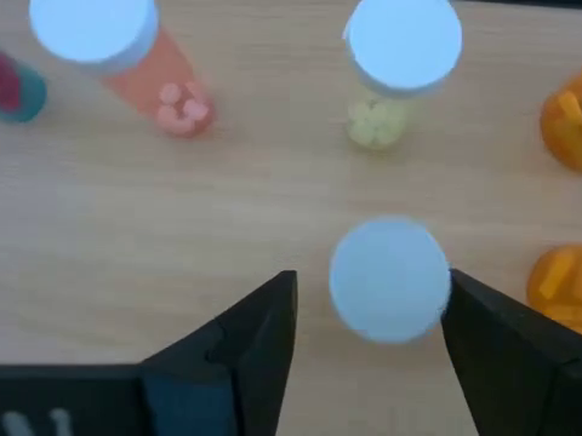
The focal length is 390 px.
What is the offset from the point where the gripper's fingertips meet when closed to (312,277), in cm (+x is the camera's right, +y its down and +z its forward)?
(-1.4, 0.2, 3.3)

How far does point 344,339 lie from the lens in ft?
0.450

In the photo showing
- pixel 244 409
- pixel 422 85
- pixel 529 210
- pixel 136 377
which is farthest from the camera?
pixel 529 210

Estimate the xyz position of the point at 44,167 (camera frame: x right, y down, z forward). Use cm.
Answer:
(-8.9, -1.8, 15.1)

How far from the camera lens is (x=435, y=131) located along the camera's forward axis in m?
0.143

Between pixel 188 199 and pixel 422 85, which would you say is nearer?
pixel 422 85

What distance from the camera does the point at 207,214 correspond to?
145 mm

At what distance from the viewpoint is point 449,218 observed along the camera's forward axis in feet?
0.455

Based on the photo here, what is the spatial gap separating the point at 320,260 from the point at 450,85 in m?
0.083

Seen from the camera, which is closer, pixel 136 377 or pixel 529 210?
pixel 136 377

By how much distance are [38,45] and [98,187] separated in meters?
0.059

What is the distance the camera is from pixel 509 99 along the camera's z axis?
5.60 inches

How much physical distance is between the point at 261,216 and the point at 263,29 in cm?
7.2

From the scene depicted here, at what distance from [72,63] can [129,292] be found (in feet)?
0.263

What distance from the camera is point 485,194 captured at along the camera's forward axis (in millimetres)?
139

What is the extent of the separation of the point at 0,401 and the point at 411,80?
0.084 meters

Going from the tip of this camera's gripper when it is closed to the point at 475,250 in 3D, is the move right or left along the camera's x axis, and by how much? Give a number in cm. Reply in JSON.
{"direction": "right", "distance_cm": 4.6}

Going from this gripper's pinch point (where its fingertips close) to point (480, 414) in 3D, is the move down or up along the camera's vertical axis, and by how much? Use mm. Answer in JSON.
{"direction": "down", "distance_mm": 22}

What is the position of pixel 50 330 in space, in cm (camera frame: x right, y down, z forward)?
(-8.3, 3.9, 14.5)

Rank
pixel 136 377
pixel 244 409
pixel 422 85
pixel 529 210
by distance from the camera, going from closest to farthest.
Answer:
pixel 136 377 → pixel 244 409 → pixel 422 85 → pixel 529 210

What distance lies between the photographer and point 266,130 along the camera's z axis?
147 millimetres

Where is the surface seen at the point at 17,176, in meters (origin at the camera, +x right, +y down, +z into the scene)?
(-0.098, -0.015, 0.152)

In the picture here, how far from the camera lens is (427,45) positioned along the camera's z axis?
84 mm

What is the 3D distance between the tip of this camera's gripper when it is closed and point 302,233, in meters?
0.041

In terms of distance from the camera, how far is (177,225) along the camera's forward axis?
14.6 cm

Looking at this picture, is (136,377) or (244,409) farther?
(244,409)

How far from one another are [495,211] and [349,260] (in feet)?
0.285
